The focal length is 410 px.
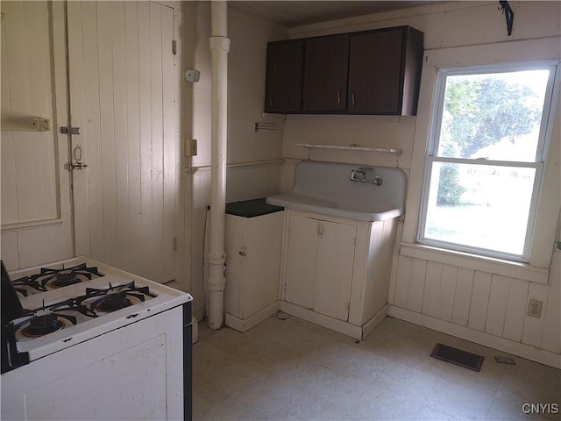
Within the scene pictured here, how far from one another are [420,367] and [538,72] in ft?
6.46

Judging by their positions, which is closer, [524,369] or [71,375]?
[71,375]

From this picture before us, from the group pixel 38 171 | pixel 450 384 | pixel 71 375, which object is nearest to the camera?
pixel 71 375

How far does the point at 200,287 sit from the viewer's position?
2982mm

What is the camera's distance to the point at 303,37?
3400 mm

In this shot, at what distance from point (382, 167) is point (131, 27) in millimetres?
1947

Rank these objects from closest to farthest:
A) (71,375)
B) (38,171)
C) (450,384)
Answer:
(71,375)
(38,171)
(450,384)

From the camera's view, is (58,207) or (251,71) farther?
(251,71)

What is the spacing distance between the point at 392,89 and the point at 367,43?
366mm

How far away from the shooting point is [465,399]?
224 centimetres

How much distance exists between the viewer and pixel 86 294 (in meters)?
1.49

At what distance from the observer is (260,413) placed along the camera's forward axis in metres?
2.07

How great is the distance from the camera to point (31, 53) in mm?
1879

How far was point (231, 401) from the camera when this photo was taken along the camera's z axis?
84.6 inches

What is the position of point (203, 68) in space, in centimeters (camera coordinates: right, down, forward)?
(-52, -96, 274)

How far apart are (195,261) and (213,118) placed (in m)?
1.02

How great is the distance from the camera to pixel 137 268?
254 cm

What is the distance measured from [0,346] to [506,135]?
9.32 feet

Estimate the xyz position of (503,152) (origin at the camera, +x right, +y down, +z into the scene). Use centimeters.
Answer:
(147, -38, 267)

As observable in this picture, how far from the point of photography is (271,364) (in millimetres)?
2494

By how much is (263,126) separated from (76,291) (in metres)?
2.19

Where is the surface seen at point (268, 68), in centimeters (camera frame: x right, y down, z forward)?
(-10, -115, 328)
